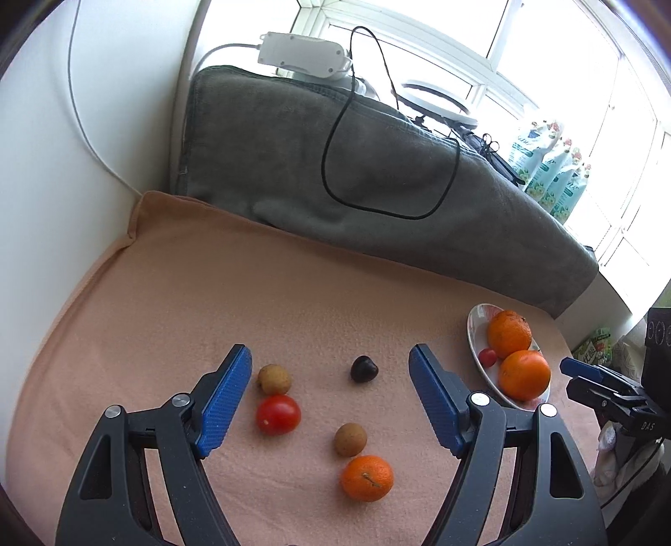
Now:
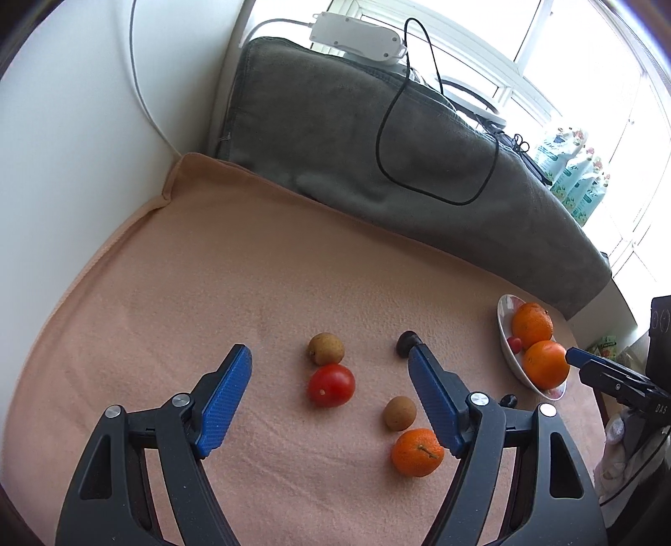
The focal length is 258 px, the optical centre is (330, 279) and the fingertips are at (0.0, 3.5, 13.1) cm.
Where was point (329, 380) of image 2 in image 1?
[273, 411]
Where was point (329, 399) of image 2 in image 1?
[274, 428]
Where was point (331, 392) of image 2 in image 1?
[274, 422]
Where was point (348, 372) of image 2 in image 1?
[293, 402]
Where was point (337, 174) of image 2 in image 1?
[292, 198]
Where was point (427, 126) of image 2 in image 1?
[376, 140]
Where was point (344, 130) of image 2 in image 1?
[293, 153]
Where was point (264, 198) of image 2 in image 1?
[223, 229]
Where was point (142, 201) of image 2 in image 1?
[109, 242]
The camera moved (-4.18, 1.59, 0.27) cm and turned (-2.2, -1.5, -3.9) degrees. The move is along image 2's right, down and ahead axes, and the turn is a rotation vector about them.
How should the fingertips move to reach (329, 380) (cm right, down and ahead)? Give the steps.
In image 1: (273, 411)
Lens distortion: too large to triangulate
Estimated depth: about 16.1 cm
Right of the camera: about -0.1 cm
Down from the camera: about 6.7 cm
From the fingertips = (right, down, depth) - fingertips = (-0.1, 6.7, 16.1) - (0.0, 3.5, 13.1) = (-0.1, 3.2, 3.0) cm
Would the fingertips close on that exact spot? no
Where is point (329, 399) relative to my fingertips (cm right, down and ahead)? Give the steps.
In image 1: (274, 428)
Lens distortion: too large to triangulate
Estimated depth: about 15.8 cm
Right of the camera: about -0.1 cm
Down from the camera: about 7.9 cm
From the fingertips = (right, down, depth) - fingertips = (-0.1, 7.9, 15.8) - (0.0, 3.5, 13.1) = (-0.1, 4.4, 2.7) cm
Would the fingertips close on that exact spot? no
